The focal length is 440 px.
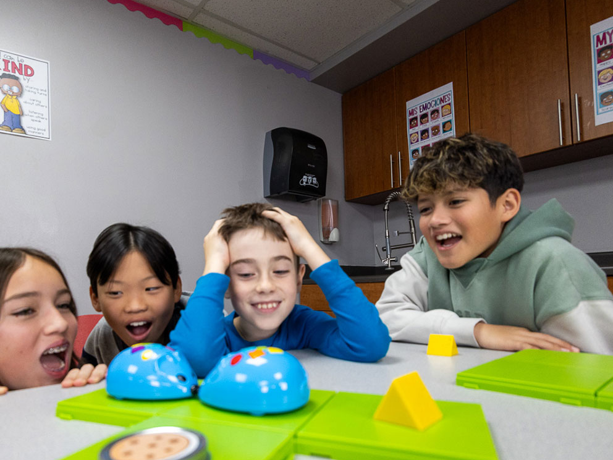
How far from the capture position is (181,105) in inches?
87.3

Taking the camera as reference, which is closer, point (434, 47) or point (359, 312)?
point (359, 312)

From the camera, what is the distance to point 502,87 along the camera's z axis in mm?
2195

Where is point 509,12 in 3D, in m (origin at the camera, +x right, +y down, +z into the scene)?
(0.93, -1.01, 2.20)

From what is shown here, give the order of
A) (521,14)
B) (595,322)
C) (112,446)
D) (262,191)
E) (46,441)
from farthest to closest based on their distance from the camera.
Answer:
(262,191) → (521,14) → (595,322) → (46,441) → (112,446)

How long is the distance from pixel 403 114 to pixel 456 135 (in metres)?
0.38

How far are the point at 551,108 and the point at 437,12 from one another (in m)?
0.70

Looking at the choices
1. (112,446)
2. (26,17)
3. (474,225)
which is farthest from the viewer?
(26,17)

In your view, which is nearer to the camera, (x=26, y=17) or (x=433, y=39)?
(x=26, y=17)

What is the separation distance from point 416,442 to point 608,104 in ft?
6.70

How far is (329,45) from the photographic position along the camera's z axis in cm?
259

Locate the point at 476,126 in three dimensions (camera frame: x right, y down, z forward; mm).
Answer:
(815, -506, 2291)

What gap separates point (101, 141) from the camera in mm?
1906

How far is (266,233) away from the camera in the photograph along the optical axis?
88 cm

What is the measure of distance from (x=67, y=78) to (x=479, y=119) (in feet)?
6.32

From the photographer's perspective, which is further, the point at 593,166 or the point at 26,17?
the point at 593,166

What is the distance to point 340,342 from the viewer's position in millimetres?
827

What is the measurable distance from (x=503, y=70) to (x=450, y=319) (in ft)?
5.27

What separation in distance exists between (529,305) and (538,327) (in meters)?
0.06

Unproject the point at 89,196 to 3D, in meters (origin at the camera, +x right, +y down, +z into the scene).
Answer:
(-0.96, -0.15, 1.86)

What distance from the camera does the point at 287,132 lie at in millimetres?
2557

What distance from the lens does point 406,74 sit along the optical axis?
263 centimetres

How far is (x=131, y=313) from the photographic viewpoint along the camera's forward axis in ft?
3.42
